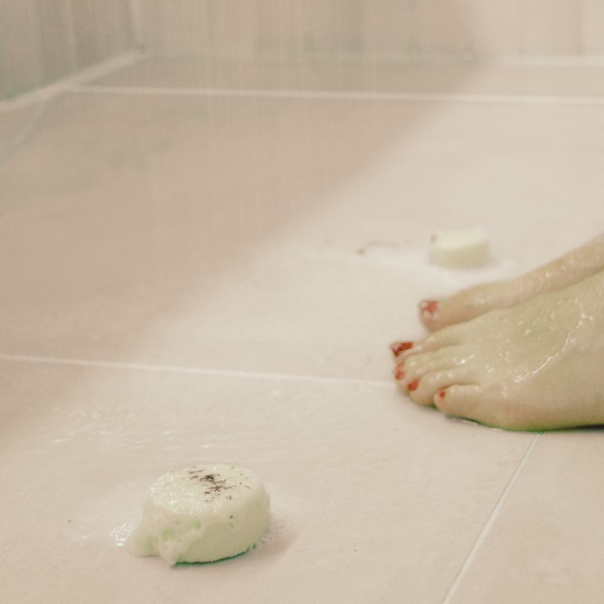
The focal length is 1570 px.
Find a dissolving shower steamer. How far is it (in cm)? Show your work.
Location: (202, 514)
Endpoints: (128, 538), (268, 496)
Size in the image = sqrt((268 - 128)^2 + (538 - 496)^2) = 146 px
Physical size: about 6.5 cm
Depth = focal length * physical size / size in the image = 1570 * 6.5 / 146 = 69.9 cm
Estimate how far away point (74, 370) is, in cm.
89.4
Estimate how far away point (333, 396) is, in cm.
84.6
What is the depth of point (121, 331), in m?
0.948
